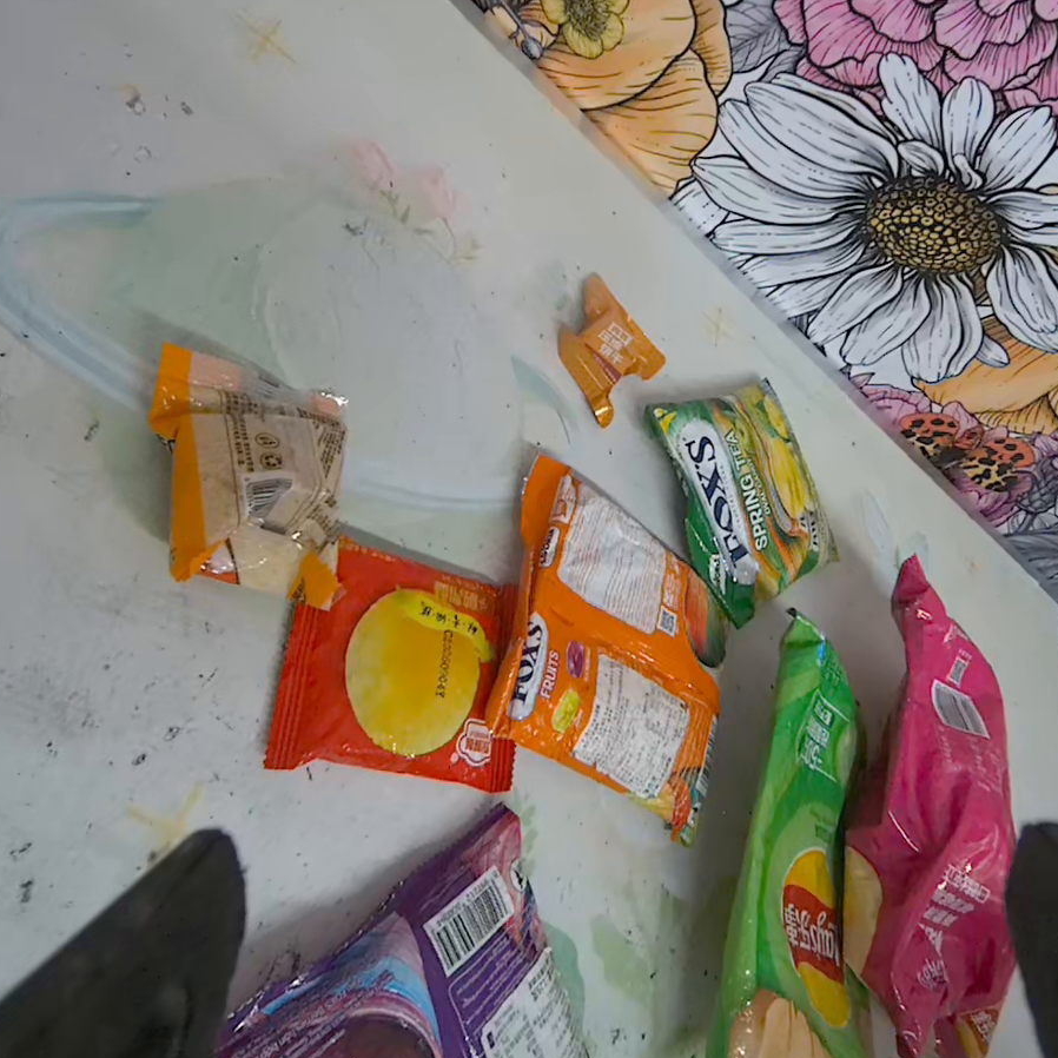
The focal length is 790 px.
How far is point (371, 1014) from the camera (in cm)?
26.2
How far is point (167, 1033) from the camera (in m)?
0.081
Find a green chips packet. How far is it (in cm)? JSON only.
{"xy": [759, 536], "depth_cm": 49.9}
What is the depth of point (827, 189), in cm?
58.4
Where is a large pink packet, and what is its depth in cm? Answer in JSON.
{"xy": [932, 817], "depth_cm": 43.4}
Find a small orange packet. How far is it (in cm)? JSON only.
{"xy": [609, 703], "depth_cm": 36.7}
